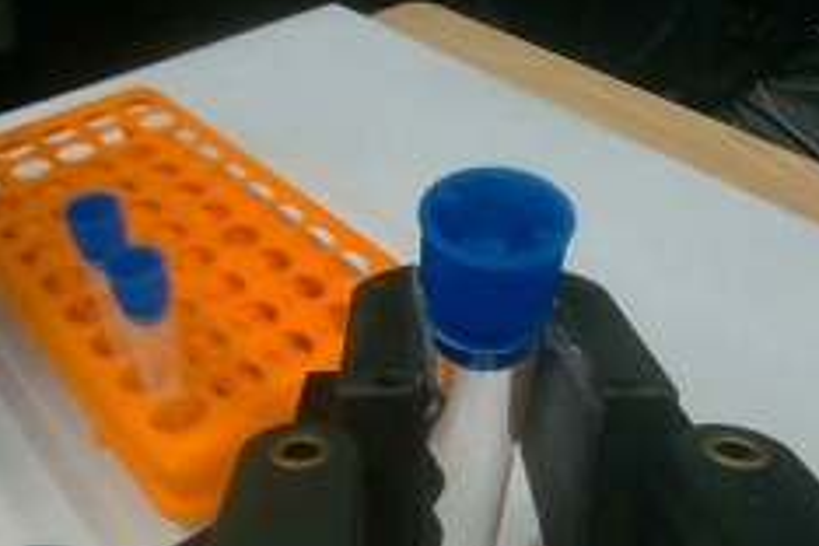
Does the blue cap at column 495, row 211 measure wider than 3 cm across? No
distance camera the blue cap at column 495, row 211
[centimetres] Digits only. 7.2
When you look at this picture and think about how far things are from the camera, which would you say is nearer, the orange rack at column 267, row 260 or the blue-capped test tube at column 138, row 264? blue-capped test tube
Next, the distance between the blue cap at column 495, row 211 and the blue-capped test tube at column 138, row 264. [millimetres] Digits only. 150
